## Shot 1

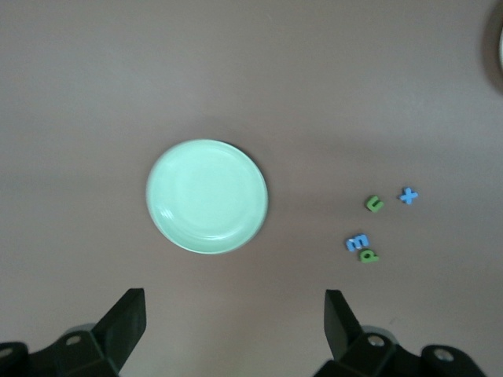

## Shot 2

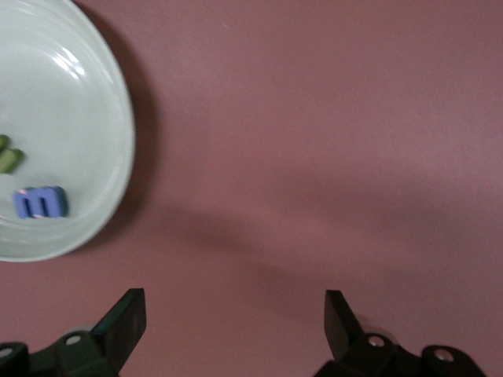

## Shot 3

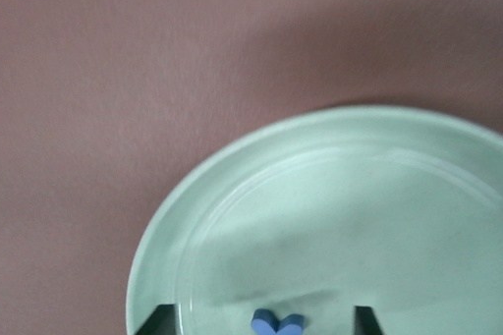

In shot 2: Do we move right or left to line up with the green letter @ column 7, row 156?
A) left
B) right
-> A
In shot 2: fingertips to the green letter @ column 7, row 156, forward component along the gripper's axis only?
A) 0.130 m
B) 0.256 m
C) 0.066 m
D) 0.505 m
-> C
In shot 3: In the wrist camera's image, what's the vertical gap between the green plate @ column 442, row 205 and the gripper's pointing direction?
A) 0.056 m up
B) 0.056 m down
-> A
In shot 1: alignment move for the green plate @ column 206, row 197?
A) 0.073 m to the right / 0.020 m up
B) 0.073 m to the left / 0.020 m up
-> B
